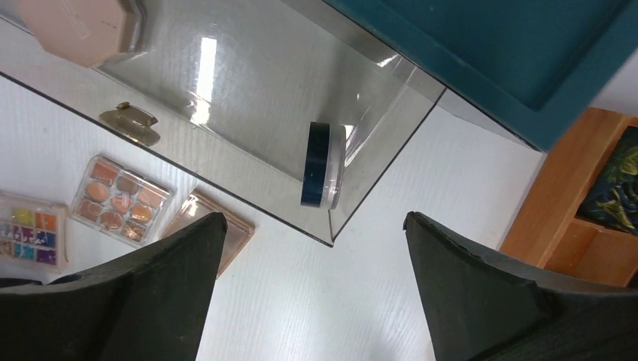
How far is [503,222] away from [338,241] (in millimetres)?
162

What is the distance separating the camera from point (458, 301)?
95 mm

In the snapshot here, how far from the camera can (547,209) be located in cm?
27.9

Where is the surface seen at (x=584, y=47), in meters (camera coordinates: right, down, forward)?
(0.083, -0.042, 0.100)

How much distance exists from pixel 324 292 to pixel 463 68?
28.5 centimetres

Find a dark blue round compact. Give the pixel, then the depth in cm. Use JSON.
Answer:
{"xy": [316, 166], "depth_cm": 22.0}

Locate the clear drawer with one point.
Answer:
(249, 98)

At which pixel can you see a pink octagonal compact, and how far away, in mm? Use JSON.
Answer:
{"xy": [78, 31], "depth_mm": 209}

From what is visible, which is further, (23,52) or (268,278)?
(268,278)

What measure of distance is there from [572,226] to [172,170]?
0.383 m

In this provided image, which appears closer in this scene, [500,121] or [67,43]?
[500,121]

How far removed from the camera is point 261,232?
31.0 cm

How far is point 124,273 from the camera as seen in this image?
7.8 cm

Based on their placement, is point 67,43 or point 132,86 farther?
point 132,86

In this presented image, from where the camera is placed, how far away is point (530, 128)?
0.108 m

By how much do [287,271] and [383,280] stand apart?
100mm

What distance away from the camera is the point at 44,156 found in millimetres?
274

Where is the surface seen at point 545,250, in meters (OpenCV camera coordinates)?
(0.193, 0.059, 0.273)

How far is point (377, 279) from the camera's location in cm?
33.7

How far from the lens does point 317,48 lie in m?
0.250
